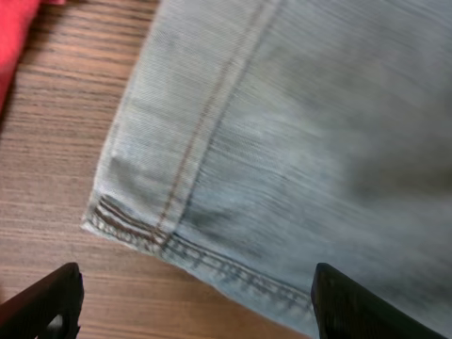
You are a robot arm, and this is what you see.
Measured from the fingertips, the denim is 2.5 in away.
